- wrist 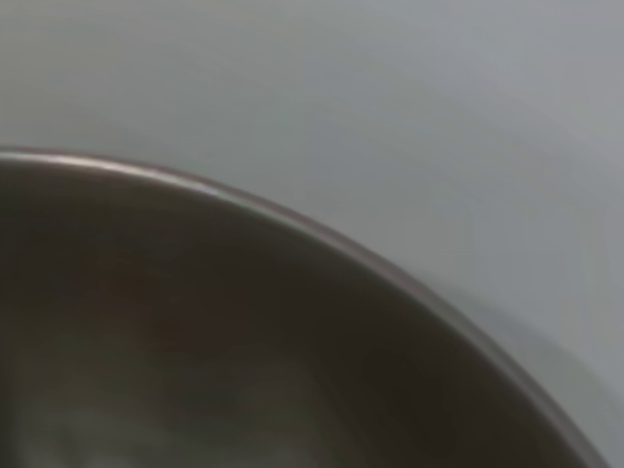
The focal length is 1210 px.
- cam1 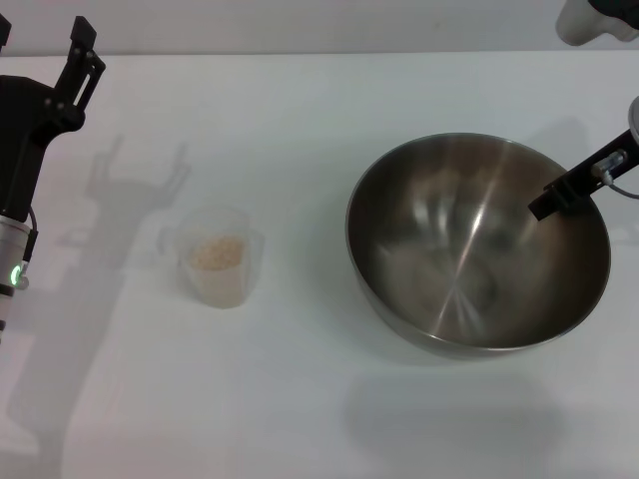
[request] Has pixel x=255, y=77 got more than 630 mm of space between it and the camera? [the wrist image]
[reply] no
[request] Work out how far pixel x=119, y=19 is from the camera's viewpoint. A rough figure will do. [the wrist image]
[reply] ~303 mm
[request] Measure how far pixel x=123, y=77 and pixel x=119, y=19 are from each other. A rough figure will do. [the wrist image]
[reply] ~16 mm
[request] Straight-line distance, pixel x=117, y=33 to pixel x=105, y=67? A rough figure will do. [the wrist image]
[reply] ~10 mm
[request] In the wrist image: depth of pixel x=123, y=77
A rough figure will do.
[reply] ~296 mm
